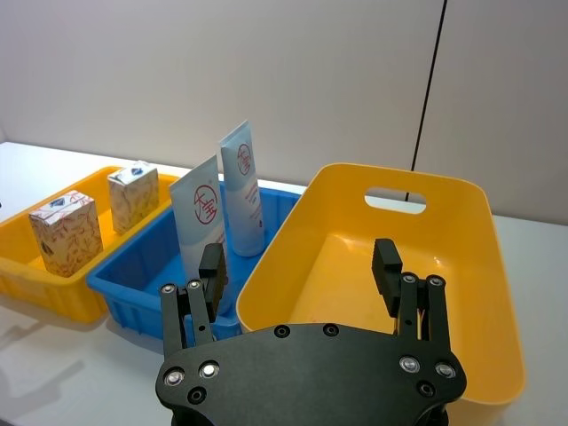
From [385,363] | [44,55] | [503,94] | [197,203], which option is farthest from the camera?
[44,55]

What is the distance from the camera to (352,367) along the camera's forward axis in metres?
0.108

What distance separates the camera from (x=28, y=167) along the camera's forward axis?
0.716 meters

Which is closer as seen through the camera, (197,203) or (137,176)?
(197,203)

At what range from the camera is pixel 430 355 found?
0.360ft

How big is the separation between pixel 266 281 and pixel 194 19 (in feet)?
1.541

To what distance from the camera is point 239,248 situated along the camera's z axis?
461 millimetres

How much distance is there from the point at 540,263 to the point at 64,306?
0.595 meters

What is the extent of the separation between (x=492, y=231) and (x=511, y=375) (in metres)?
0.158

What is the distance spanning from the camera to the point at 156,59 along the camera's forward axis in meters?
0.620

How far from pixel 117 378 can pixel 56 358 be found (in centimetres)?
7.3

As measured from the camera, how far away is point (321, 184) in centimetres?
45.9

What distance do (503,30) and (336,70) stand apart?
22.4cm

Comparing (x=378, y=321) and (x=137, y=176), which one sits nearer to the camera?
(x=378, y=321)

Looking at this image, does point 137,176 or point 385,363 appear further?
point 137,176

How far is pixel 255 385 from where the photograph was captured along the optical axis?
10.5 cm

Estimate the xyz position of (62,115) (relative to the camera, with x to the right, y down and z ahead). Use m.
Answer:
(-0.489, -0.209, 0.757)

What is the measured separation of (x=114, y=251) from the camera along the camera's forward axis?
0.376 metres

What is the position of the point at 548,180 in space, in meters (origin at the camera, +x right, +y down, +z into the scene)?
(0.402, -0.047, 0.527)

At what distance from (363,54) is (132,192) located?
0.385m

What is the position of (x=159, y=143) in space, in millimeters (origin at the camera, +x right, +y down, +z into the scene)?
(-260, -140, 717)

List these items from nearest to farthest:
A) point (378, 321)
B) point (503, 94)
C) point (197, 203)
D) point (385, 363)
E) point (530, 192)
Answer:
1. point (385, 363)
2. point (197, 203)
3. point (378, 321)
4. point (503, 94)
5. point (530, 192)

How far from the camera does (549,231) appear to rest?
1.734 feet
